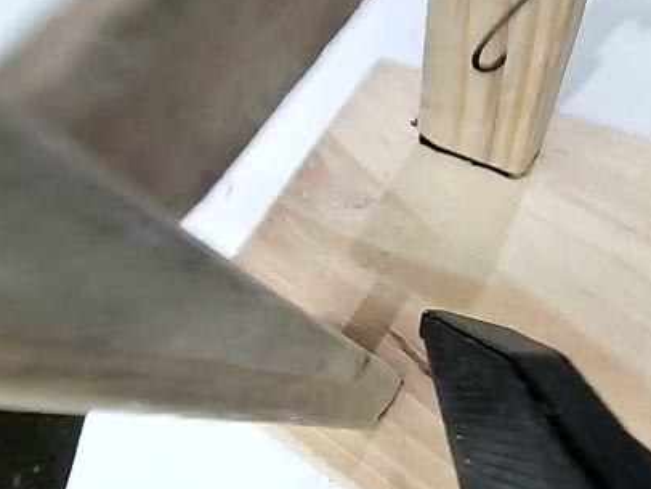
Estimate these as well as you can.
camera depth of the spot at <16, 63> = 0.045 metres
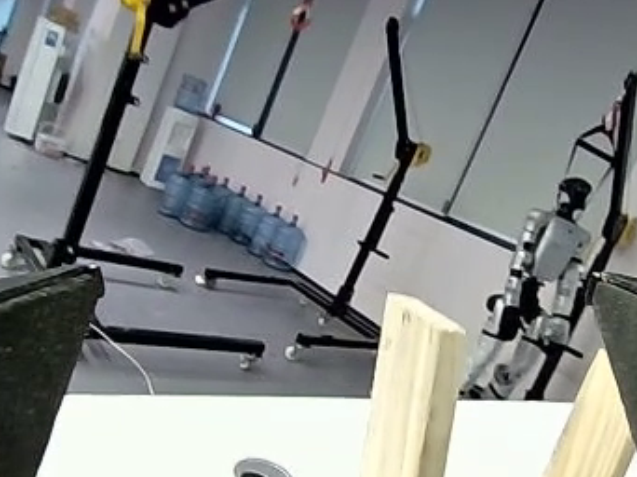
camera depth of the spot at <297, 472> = 0.524 metres
